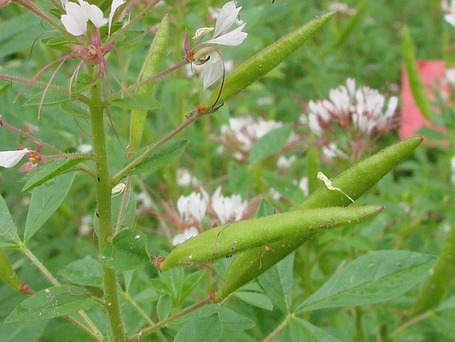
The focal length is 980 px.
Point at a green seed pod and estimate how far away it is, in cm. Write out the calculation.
Location: (261, 233)
Edges: (159, 265), (380, 207)
Size in the image = √((380 - 159)² + (265 - 207)²) = 228 px
Real size ≈ 4.9 cm
Distance = focal length · real size / size in the image = 980 · 4.9 / 228 = 21.1 cm
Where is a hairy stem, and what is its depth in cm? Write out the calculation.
Location: (56, 283)
Edges: (20, 242), (99, 340)
Size in the image = √((99 - 20)² + (340 - 242)²) = 126 px
Real size ≈ 3.2 cm
Distance = focal length · real size / size in the image = 980 · 3.2 / 126 = 24.9 cm
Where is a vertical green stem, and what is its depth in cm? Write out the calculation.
Location: (105, 211)
Edges: (93, 84), (115, 341)
Size in the image = √((115 - 93)² + (341 - 84)²) = 258 px
Real size ≈ 6.0 cm
Distance = focal length · real size / size in the image = 980 · 6.0 / 258 = 22.8 cm
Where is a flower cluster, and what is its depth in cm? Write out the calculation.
Location: (350, 118)
Edges: (311, 130), (397, 104)
Size in the image = √((397 - 311)² + (130 - 104)²) = 90 px
Real size ≈ 3.2 cm
Distance = focal length · real size / size in the image = 980 · 3.2 / 90 = 34.8 cm
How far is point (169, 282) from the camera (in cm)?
26.7
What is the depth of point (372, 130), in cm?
33.6
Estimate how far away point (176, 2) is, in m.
0.382
